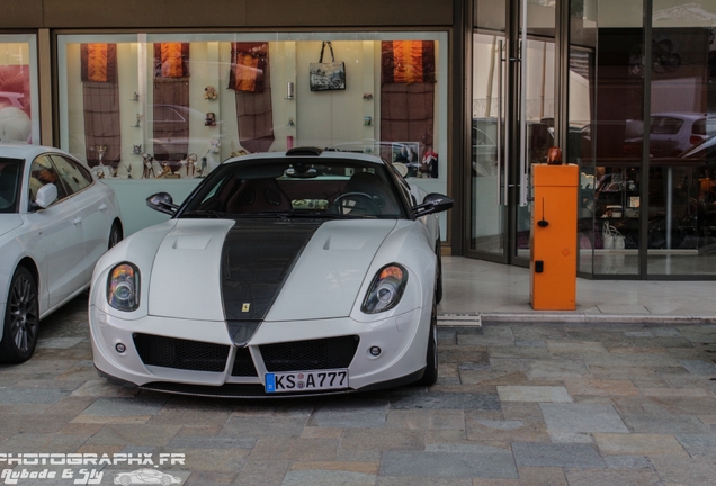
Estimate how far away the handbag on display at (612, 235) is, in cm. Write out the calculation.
Edges: (608, 221), (608, 249)
Real size ≈ 28.0 cm
Size in pixels = 249 - 221 = 28 px
Focal length ≈ 940 px
Distance from the camera = focal length · real size / size in pixels = 940 · 28.0 / 28 = 940.0 cm
